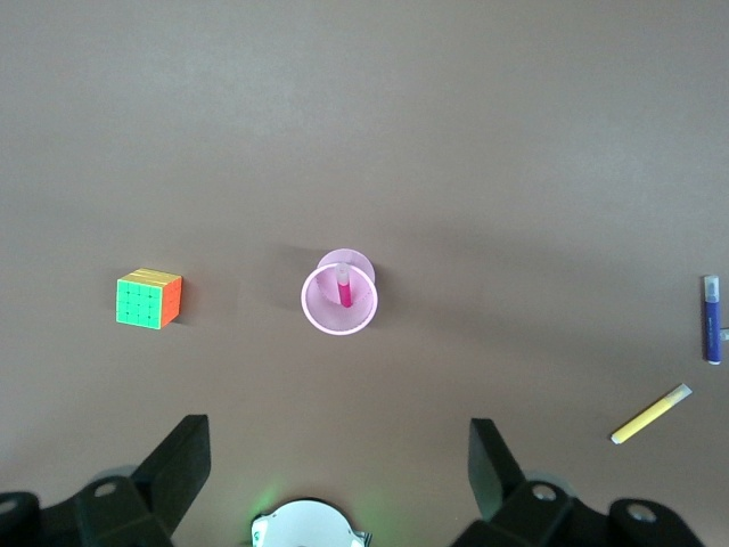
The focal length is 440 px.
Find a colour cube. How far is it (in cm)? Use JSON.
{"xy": [148, 293], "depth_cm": 57.1}
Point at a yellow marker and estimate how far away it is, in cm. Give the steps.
Position in the image: (681, 392)
Opposite edges: (613, 440), (687, 388)
Apparent span = sqrt((687 - 613)**2 + (440 - 388)**2) = 90 px
Actual span ~ 13.2 cm
Depth = focal length * actual span / apparent span = 440 * 13.2 / 90 = 64.5 cm
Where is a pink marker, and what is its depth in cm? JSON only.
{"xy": [343, 268], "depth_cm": 50.6}
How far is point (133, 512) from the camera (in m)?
0.093
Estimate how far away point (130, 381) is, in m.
0.673
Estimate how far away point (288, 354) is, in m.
0.654
